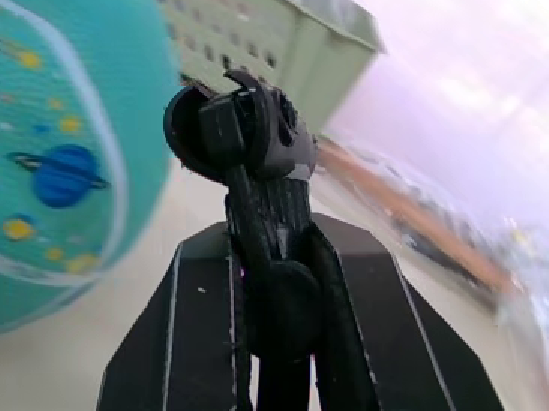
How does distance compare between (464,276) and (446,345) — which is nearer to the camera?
(446,345)

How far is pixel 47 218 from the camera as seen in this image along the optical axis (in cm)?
17.2

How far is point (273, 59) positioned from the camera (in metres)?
0.527

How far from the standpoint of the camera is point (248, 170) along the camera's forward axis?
8.7 cm

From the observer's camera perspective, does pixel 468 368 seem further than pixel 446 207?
No

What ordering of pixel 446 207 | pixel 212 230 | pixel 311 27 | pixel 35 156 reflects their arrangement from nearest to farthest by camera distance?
1. pixel 212 230
2. pixel 35 156
3. pixel 311 27
4. pixel 446 207

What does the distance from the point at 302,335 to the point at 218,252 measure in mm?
17

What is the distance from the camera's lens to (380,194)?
59.2 cm

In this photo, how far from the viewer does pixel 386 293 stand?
7.3cm

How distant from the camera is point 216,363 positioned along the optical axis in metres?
0.064

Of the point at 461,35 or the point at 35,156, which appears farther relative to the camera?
the point at 461,35

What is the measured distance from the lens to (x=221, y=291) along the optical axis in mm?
74

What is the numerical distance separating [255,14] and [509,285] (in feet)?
1.164

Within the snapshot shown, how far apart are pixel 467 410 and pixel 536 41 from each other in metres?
0.688

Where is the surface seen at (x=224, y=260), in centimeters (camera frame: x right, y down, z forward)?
(-0.7, 0.7, 8.0)

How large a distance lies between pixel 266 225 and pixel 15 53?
0.385ft

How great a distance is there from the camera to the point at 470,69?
699mm

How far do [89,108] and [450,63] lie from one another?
1.990 feet

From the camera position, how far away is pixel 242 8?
0.509 m

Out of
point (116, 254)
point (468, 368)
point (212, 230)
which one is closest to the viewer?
point (468, 368)

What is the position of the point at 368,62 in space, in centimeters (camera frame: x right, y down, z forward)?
(8.2, -12.7, 52.0)

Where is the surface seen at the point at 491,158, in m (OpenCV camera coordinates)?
(0.258, -0.057, 0.722)

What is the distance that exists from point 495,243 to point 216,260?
2.053 feet
